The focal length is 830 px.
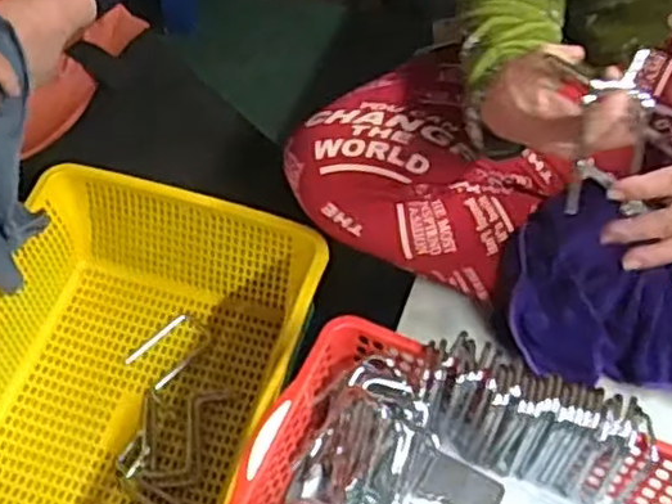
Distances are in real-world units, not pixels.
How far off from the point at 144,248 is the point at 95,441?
0.21 meters

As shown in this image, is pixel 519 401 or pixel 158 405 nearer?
pixel 519 401

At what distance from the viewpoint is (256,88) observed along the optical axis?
1.77 metres

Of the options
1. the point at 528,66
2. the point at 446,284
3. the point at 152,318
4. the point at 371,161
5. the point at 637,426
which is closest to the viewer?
the point at 528,66

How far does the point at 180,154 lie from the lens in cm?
91.6

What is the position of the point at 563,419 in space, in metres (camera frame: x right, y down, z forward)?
(0.171, 0.126, 0.649)

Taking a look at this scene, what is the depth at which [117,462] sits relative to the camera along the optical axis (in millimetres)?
789

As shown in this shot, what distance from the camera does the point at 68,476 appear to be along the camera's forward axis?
2.580 ft

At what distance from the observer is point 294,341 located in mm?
752

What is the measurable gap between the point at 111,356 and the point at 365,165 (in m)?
0.34

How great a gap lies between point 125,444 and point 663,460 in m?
0.48

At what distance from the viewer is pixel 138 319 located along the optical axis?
88.2 centimetres

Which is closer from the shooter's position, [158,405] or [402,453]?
[402,453]

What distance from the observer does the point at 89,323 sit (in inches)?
34.42

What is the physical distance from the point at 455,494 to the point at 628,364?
0.21 meters

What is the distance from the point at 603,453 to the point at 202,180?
47.9 cm

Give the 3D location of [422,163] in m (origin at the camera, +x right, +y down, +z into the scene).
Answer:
(0.073, -0.076, 0.720)

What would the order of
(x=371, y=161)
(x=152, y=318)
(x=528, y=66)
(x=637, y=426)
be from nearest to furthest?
(x=528, y=66) < (x=637, y=426) < (x=371, y=161) < (x=152, y=318)

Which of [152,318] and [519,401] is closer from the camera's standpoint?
[519,401]

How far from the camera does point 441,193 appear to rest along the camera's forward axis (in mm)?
735

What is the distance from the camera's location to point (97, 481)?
78.6 cm

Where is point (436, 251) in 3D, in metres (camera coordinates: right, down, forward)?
(0.088, -0.001, 0.743)

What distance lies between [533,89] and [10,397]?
0.57 m
